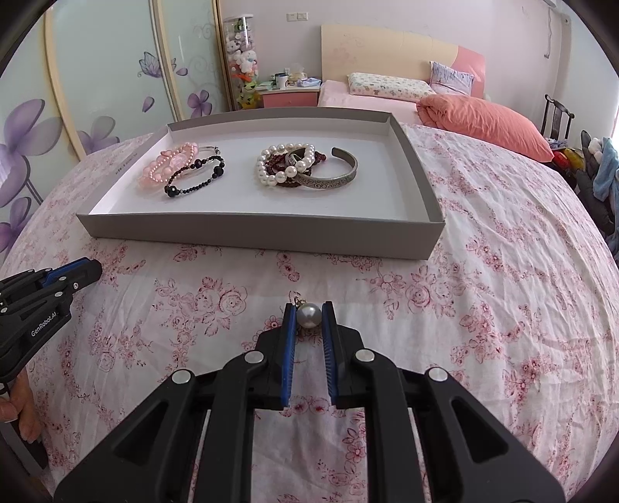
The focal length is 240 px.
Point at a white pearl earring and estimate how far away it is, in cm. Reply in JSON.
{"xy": [308, 314], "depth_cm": 11.7}
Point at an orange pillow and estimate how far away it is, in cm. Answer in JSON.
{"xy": [488, 124], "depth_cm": 70.9}
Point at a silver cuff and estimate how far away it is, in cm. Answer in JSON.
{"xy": [333, 181], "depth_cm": 18.8}
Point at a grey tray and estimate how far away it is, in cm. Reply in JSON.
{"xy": [252, 232], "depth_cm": 14.1}
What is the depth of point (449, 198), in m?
0.187
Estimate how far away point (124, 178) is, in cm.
21.8
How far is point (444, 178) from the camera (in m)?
0.209
